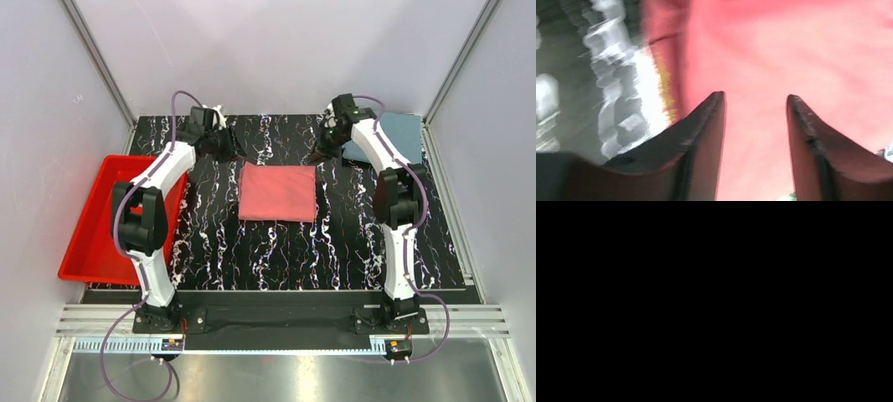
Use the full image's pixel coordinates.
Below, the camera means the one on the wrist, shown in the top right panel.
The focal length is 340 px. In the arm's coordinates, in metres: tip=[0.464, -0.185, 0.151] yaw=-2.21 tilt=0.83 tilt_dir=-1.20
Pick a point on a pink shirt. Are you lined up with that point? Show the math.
Pink shirt: pixel (803, 49)
Spot straight below the gripper: (683, 62)
Gap right in the picture: about 0.098 m
Gap up in the picture: about 0.003 m
Picture right, in the arm's axes = (cos(yaw), sin(yaw)) = (cos(-2.21), sin(-2.21)) = (-0.597, -0.803)
Picture up, in the arm's axes = (-sin(yaw), cos(yaw)) = (0.803, -0.597)
Move = gap right * picture right + gap up * picture up = 0.098 * (-0.597, -0.803) + 0.003 * (0.803, -0.597) = (-0.056, -0.080) m
Goal = tip + move = (0.464, -0.185) + (-0.056, -0.080) = (0.408, -0.265) m
Length of the move = sqrt((-0.056)^2 + (-0.080)^2) = 0.098 m
Lined up (within 0.02 m)? 0.098 >= 0.02, so no
